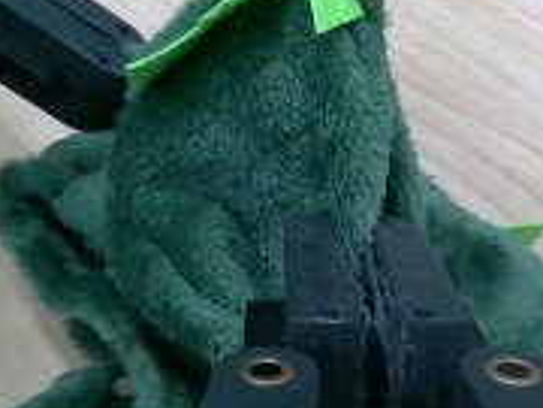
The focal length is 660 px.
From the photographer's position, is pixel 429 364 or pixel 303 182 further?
pixel 303 182

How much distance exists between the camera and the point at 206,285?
11.6 centimetres

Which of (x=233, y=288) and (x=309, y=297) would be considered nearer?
(x=309, y=297)

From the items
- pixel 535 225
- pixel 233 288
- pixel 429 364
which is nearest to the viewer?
pixel 429 364

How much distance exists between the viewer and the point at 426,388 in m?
0.074

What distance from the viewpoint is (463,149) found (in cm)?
21.8

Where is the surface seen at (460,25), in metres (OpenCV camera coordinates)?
(0.074, -0.069, 0.255)

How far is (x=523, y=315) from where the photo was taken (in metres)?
0.142

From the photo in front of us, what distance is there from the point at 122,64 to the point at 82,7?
0.068 feet

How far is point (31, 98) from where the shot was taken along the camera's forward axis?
0.520 ft

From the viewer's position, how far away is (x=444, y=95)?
0.235m

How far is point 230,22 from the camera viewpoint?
120mm

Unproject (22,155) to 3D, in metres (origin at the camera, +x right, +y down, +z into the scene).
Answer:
(-0.100, -0.019, 0.267)

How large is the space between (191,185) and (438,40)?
16.2 centimetres

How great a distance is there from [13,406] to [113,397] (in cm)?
3.8

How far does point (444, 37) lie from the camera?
25.4cm

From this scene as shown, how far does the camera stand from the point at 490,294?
0.150 m

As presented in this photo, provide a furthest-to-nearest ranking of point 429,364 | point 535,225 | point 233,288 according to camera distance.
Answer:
point 535,225 → point 233,288 → point 429,364

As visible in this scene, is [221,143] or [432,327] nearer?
[432,327]

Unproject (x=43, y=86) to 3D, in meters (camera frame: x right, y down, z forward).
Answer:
(-0.053, -0.027, 0.155)
